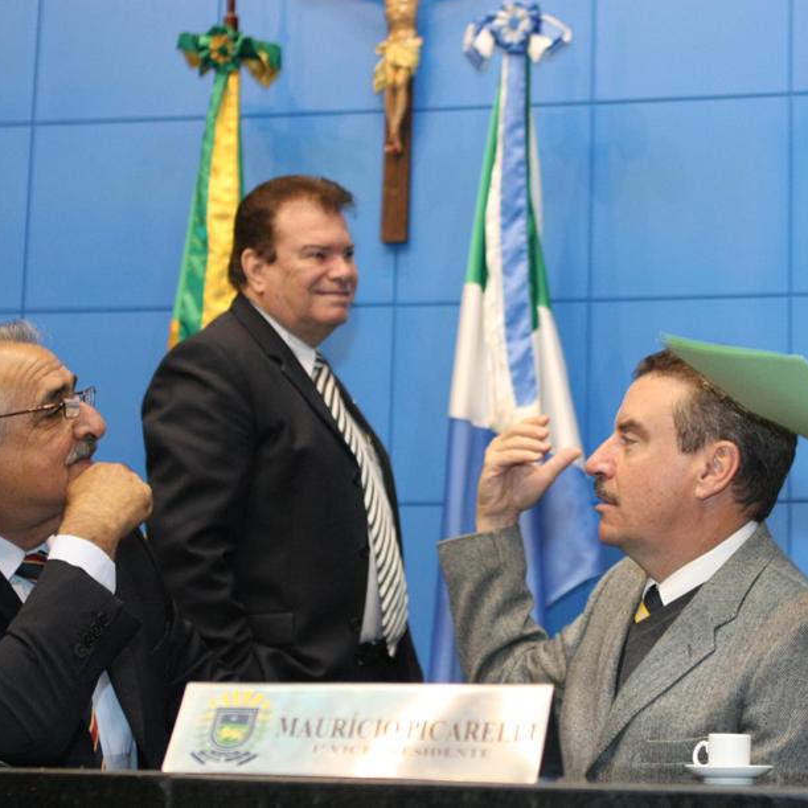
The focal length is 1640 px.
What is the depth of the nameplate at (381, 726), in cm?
149.3
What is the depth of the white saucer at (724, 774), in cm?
148.3
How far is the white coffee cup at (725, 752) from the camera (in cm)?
161.8
